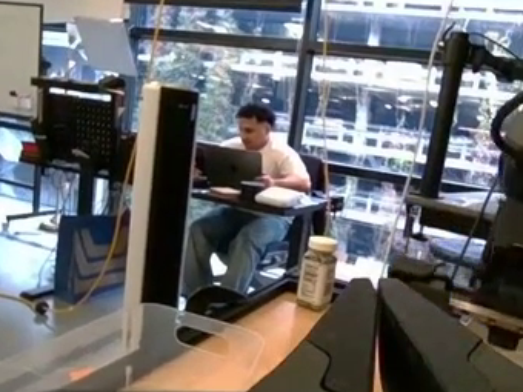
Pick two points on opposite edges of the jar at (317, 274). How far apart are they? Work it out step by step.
Actual span ≈ 10.7 cm
Edges: (312, 307), (323, 238)
Apparent span = √((323 − 312)² + (307 − 238)²) = 70 px
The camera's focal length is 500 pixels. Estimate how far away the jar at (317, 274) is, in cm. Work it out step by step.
Distance = focal length × actual span / apparent span = 500 × 10.7 / 70 = 76.4 cm
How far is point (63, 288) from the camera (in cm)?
287.7
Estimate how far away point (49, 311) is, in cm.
267.5
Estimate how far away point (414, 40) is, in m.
3.239
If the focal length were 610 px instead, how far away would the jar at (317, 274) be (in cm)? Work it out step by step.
Distance = focal length × actual span / apparent span = 610 × 10.7 / 70 = 93.2 cm
